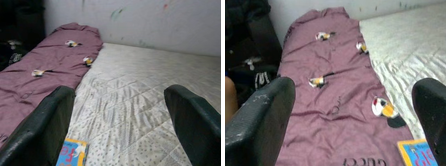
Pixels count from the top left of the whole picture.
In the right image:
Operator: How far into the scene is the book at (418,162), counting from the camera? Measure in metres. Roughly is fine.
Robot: 0.41 m
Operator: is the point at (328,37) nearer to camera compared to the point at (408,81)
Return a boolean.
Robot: false
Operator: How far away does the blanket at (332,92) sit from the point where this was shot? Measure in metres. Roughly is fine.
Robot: 0.68 m
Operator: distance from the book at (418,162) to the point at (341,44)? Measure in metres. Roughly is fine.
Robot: 0.72 m
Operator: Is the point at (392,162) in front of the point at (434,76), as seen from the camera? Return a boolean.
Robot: true
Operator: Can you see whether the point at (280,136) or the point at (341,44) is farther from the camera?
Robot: the point at (341,44)
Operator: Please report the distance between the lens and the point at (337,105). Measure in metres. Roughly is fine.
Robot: 0.61 m
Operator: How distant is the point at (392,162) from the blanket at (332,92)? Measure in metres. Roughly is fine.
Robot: 0.34 m
